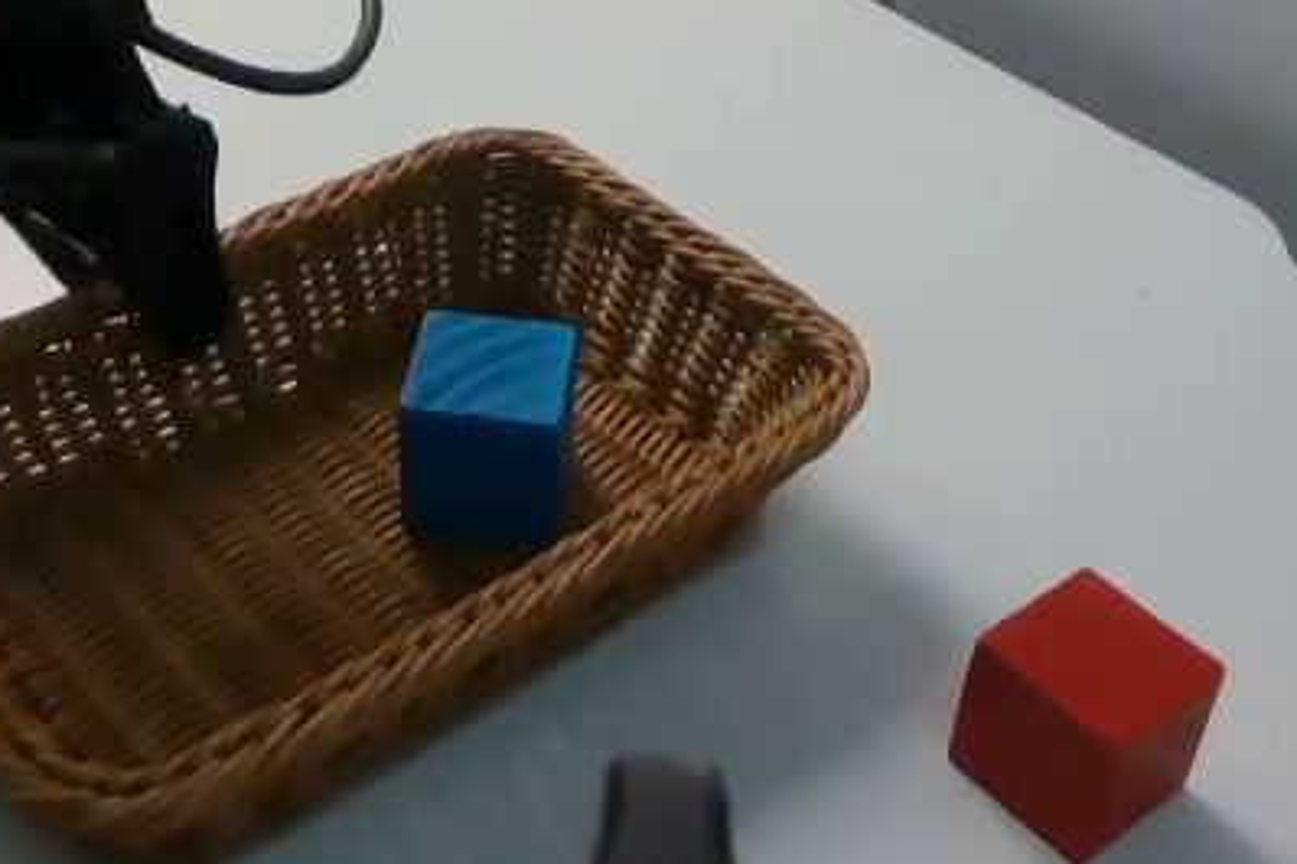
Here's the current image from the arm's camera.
### If the arm must grab whichever item is horizontally nearer the right edge of the image, which does it take, the red cube at (1086, 705) or the blue cube at (490, 379)?
A: the blue cube B: the red cube
B

### Which has less clearance from the photo's top edge, the blue cube at (490, 379) or the red cube at (1086, 705)?
A: the blue cube B: the red cube
A

### A lid slides in horizontally and hides the blue cube at (490, 379) only after hiding the red cube at (1086, 705). From which side of the image does it enter: left or right?
A: left B: right
B

### A slot cut to match the width of the red cube at (1086, 705) is used for the basket at (135, 559). Is the slot too narrow or too wide for it?
A: too narrow B: too wide
A

